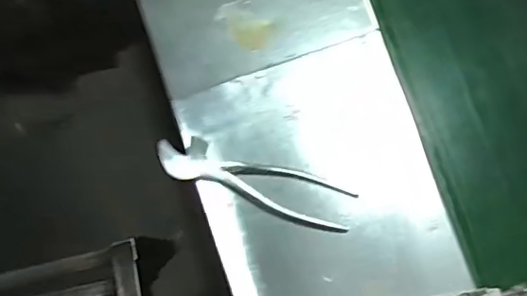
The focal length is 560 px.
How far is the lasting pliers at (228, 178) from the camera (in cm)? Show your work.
Edges: (161, 166), (347, 228)
Physical size parallel to the image plane ~ 19.0 cm
Size in the image = sqrt((347 - 161)**2 + (228 - 166)**2) = 196 px
Depth = focal length * physical size / size in the image = 560 * 19.0 / 196 = 54.3 cm
